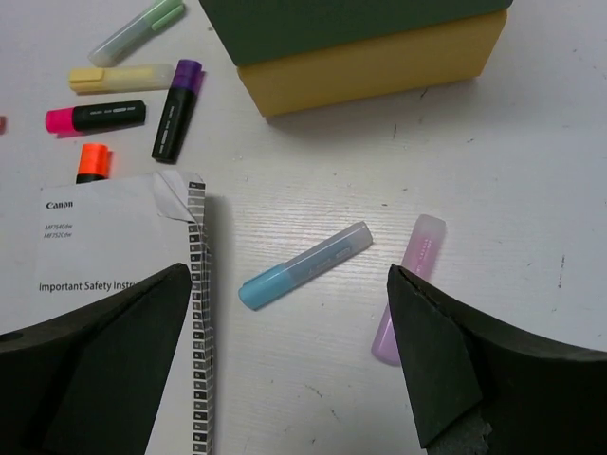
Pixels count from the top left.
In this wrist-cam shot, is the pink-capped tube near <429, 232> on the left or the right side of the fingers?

Right

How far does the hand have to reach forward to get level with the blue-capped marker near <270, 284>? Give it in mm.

74 mm

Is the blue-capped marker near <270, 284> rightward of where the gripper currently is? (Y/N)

N

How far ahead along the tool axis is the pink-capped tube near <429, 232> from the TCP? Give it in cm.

10.3 cm

